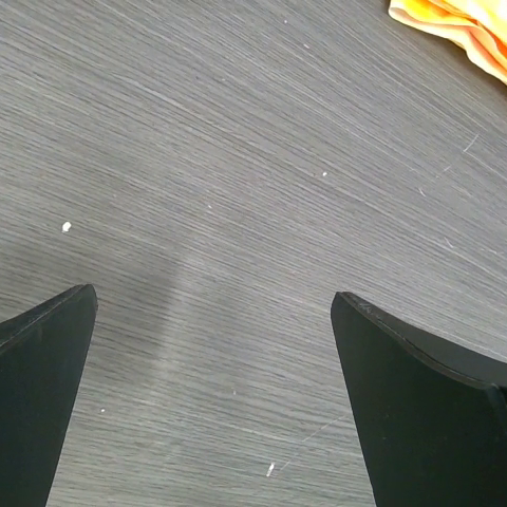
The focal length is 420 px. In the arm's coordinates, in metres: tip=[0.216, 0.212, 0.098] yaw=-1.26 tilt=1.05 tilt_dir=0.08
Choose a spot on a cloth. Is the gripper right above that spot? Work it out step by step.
Cloth: at (484, 26)
Going straight down, the gripper lands at: (154, 303)
Gap right in the picture: about 0.263 m
Gap up in the picture: about 0.230 m
Picture right, in the arm's axes = (cos(yaw), sin(yaw)) = (cos(-1.26), sin(-1.26)) = (0.306, -0.952)
Picture up, in the arm's axes = (-sin(yaw), cos(yaw)) = (0.952, 0.306)
Move = gap right * picture right + gap up * picture up = 0.263 * (0.306, -0.952) + 0.230 * (0.952, 0.306) = (0.299, -0.180) m
Goal = tip + move = (0.216, 0.212) + (0.299, -0.180) = (0.515, 0.032) m
Distance to move = sqrt(0.299^2 + (-0.180)^2) = 0.349 m
Lined up (within 0.02 m)? 0.349 >= 0.02, so no
